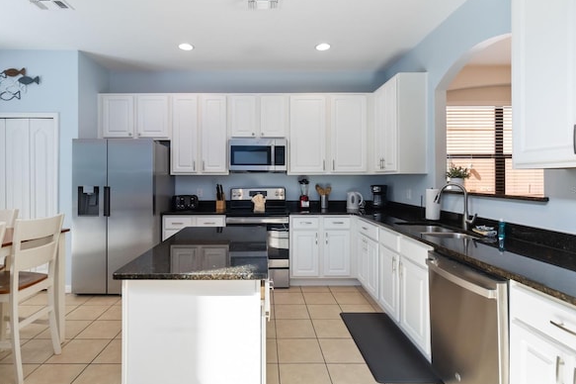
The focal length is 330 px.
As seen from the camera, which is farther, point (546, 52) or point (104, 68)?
point (104, 68)

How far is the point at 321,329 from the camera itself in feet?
9.50

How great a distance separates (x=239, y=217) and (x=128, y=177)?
128 cm

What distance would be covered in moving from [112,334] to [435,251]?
2.63m

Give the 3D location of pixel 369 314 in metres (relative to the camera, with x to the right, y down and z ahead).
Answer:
(0.78, 1.17, 3.22)

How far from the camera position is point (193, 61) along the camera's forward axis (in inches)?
163

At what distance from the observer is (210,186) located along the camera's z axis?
4.55 metres

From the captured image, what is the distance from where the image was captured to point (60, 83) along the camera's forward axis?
381 cm

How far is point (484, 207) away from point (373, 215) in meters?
1.34

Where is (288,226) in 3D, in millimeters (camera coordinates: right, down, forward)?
(12, 405, 3985)

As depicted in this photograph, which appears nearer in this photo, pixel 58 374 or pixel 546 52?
pixel 546 52

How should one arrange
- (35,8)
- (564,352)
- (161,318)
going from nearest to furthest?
1. (564,352)
2. (161,318)
3. (35,8)

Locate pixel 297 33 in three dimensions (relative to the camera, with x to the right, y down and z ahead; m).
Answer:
(0.10, -1.57, 3.30)

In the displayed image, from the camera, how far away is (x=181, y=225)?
394cm

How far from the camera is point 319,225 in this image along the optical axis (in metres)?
4.00

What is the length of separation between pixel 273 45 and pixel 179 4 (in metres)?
1.11

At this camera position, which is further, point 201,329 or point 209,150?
point 209,150

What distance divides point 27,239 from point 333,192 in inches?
133

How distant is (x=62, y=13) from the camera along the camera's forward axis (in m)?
2.94

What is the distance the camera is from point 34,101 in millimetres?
3789

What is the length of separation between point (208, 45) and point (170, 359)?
3.15m

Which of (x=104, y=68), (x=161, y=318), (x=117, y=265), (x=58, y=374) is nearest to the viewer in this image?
(x=161, y=318)

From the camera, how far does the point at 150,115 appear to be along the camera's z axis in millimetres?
4191
